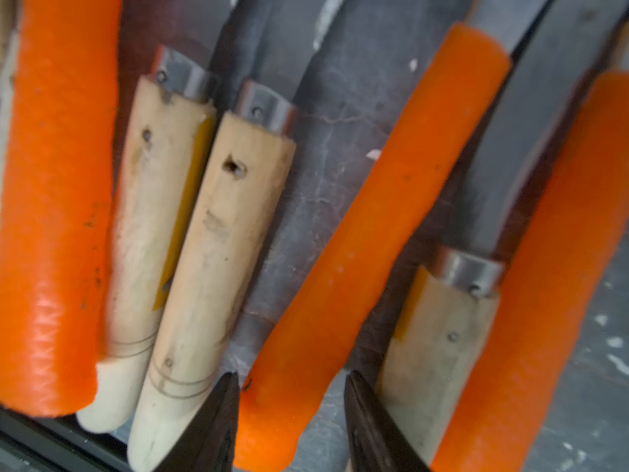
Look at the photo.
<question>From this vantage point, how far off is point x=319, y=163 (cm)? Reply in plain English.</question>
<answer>Maybe 8.2cm.</answer>
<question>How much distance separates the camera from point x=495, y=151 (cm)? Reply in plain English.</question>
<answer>It's 7.4cm away.</answer>
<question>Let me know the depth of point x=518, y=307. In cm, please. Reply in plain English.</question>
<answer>Around 7.5cm.</answer>
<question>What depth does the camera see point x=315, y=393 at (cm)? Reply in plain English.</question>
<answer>Roughly 8.4cm from the viewpoint.</answer>
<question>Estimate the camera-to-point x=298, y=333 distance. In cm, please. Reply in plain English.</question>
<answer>It's 8.0cm away.</answer>
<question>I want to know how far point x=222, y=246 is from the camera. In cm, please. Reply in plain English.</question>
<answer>7.0cm or so.</answer>
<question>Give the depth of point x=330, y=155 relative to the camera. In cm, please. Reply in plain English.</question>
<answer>Approximately 8.1cm.</answer>
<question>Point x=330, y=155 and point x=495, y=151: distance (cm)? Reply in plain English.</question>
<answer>Just about 4.4cm.</answer>
